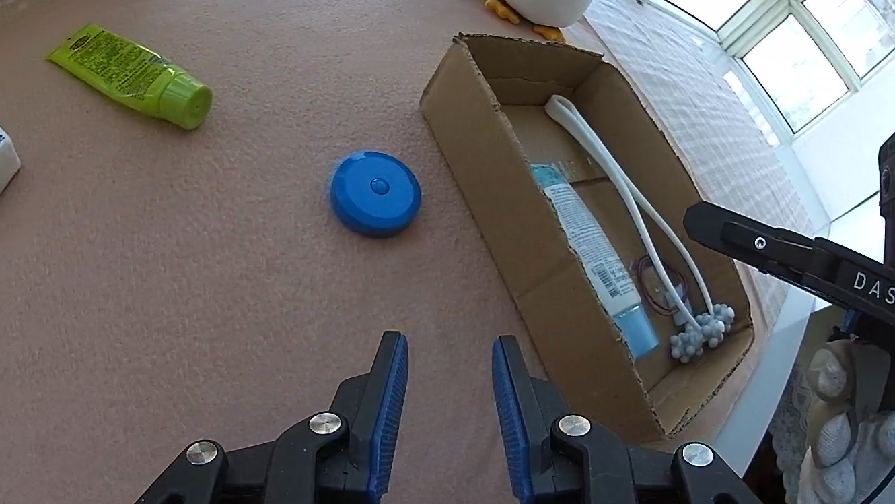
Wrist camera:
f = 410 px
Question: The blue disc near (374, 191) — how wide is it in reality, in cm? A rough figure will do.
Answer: 5 centimeters

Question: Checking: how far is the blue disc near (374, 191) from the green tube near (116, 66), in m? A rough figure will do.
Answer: 0.19 meters

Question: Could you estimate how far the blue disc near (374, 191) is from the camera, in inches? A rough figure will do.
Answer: 8 inches

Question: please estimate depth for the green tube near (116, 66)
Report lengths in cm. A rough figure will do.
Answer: 18 centimeters

